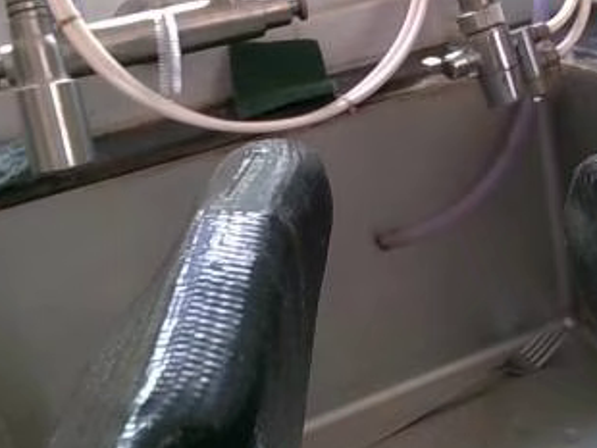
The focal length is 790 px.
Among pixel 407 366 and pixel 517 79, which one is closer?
pixel 517 79

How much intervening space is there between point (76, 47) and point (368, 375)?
0.290 metres

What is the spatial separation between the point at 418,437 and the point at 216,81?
0.886ft

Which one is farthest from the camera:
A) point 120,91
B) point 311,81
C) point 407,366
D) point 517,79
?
point 407,366

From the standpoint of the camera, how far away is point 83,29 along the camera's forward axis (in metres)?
0.432

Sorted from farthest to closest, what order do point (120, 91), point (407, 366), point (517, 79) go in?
point (407, 366) > point (120, 91) > point (517, 79)

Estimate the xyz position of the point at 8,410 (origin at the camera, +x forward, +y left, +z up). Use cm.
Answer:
(49.0, 16.7, -10.7)

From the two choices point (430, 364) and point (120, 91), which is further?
point (430, 364)

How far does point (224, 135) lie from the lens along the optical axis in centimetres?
46.5

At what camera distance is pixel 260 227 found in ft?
0.238

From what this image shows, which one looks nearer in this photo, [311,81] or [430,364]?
[311,81]

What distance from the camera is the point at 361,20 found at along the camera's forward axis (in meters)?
0.523

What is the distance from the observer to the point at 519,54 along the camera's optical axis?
379mm

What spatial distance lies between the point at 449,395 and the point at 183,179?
9.49 inches

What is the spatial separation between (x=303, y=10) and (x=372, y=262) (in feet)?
0.568

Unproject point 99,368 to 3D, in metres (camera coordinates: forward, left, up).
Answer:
(0.064, 0.015, -0.011)

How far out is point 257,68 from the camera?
507mm

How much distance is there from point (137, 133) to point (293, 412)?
42.4 cm

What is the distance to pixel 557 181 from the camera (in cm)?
52.0

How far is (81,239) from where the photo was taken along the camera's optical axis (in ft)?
1.534

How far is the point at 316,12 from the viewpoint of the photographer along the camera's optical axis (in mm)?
510

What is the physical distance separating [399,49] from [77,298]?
0.812ft

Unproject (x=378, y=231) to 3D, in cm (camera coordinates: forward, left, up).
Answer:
(51.4, -5.4, -0.4)
